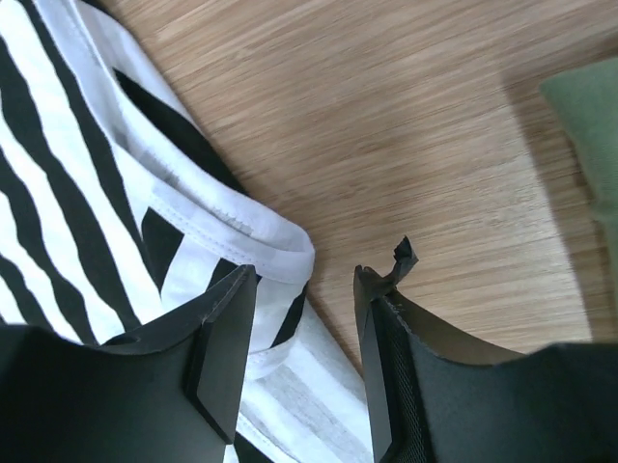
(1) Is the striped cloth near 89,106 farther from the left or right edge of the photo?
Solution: right
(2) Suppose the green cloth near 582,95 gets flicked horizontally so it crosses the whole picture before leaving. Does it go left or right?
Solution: left
